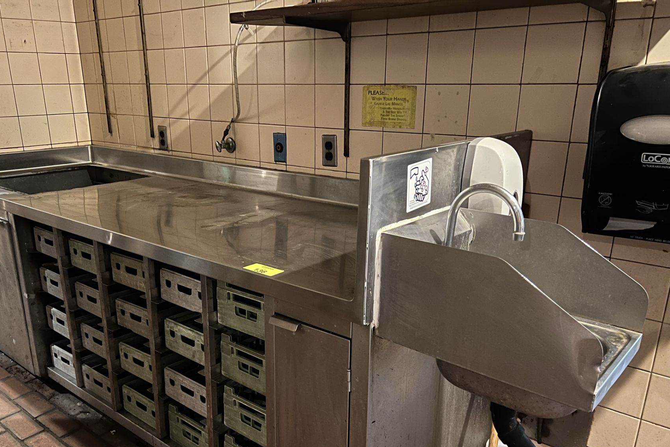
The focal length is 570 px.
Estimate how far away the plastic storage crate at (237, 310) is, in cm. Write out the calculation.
Opposite edges: (218, 282), (263, 338)
Real size ≈ 22.1 cm
Size in the image = √((263 - 218)² + (338 - 282)²) = 72 px
Depth = focal length · real size / size in the image = 570 · 22.1 / 72 = 175.0 cm
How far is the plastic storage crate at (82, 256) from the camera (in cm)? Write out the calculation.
Opposite edges: (69, 239), (95, 273)
Real size ≈ 17.5 cm
Size in the image = √((95 - 69)² + (273 - 239)²) = 43 px
Depth = focal length · real size / size in the image = 570 · 17.5 / 43 = 232.0 cm
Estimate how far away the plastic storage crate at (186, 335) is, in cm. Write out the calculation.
Opposite edges: (193, 312), (193, 361)
Real size ≈ 17.0 cm
Size in the image = 361 - 312 = 49 px
Depth = focal length · real size / size in the image = 570 · 17.0 / 49 = 197.8 cm
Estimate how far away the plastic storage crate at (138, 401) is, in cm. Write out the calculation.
Opposite edges: (141, 380), (147, 425)
Real size ≈ 18.6 cm
Size in the image = √((147 - 141)² + (425 - 380)²) = 45 px
Depth = focal length · real size / size in the image = 570 · 18.6 / 45 = 235.6 cm
